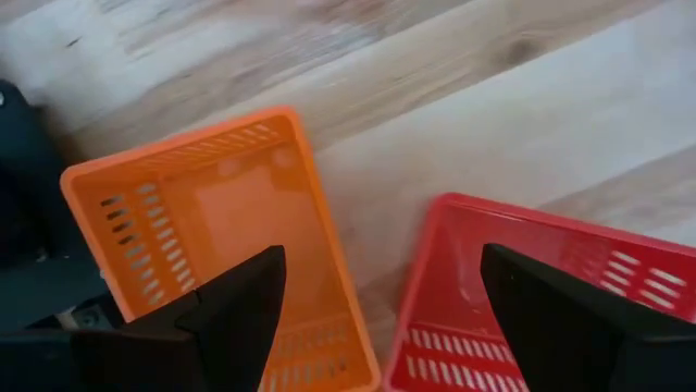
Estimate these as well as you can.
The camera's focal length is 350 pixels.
Starting at the middle of the photo, does the path to the red basket at (459, 281) head towards or away from the right border?
Towards.
Should a planner that only sees the right half of the picture be able to grasp the orange basket at (207, 218)?
No.
If the image were rotated 180 degrees, which side would the red basket at (459, 281) be on, left or right?
Left.
